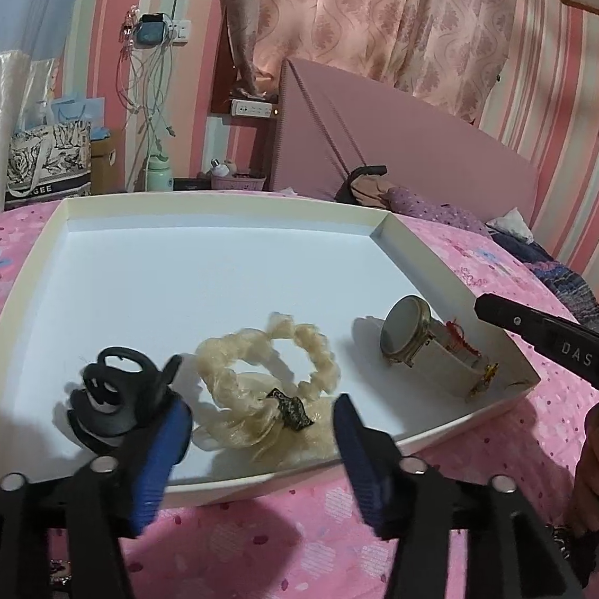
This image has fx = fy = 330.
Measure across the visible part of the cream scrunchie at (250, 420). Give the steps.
Actual size ~ 5.8 cm
Opposite edges: (208, 390), (334, 389)
Apparent size = sqrt((334 - 208)**2 + (390 - 389)**2) = 126 px
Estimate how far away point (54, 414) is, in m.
0.133
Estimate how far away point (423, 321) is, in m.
0.176
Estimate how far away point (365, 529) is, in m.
0.119
